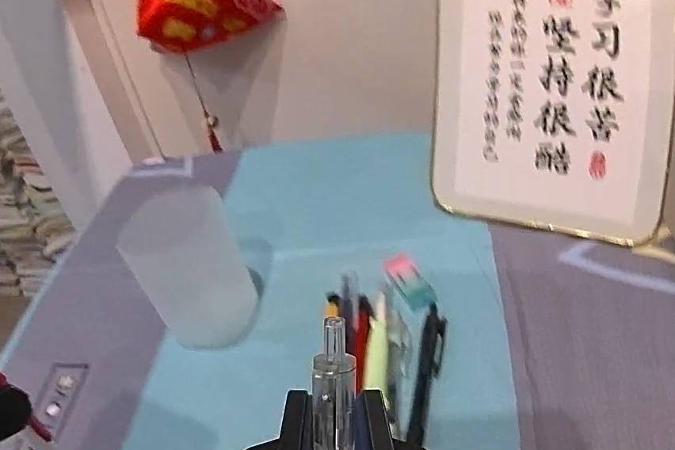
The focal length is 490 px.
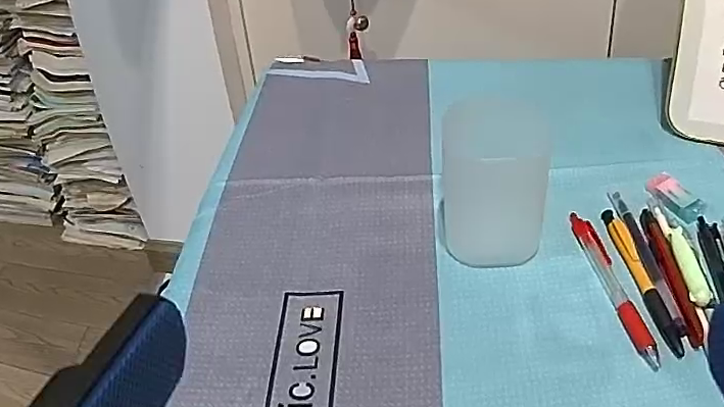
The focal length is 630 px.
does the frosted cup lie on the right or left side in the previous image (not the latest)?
left
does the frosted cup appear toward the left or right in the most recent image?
right
